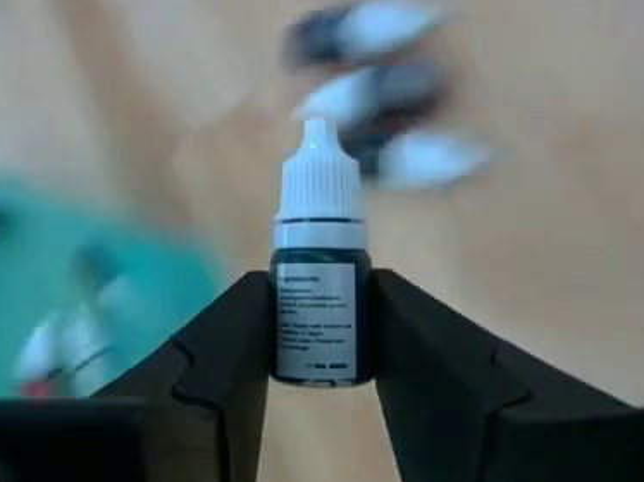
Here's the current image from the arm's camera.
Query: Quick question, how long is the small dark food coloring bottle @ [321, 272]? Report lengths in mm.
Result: ~49 millimeters
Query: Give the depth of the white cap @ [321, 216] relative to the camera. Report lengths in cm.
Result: ~9.8 centimeters
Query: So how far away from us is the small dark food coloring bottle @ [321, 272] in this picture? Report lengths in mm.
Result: ~96 millimeters
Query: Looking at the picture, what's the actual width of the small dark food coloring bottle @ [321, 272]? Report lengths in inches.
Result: ~0.6 inches
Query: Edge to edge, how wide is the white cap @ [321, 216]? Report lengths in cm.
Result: ~1.4 centimeters
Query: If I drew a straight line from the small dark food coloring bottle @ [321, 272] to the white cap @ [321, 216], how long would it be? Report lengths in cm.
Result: ~1.0 centimeters
